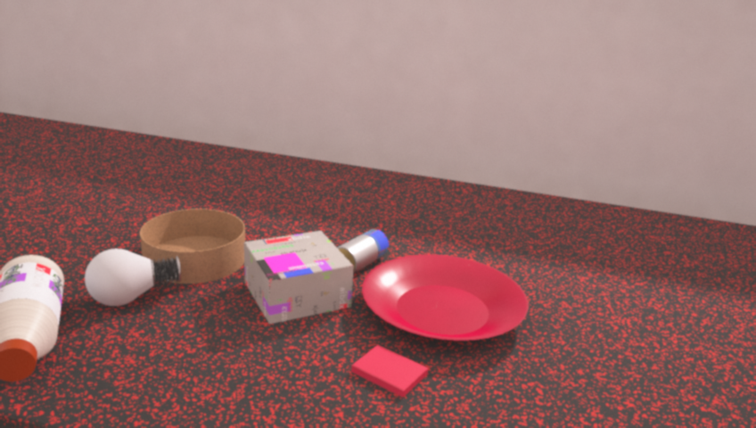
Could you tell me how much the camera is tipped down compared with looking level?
24 deg
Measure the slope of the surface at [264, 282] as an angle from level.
89 deg
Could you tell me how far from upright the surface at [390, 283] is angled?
59 deg
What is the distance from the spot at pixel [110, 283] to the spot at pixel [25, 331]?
3.8 inches
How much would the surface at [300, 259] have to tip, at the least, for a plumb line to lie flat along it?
90 deg
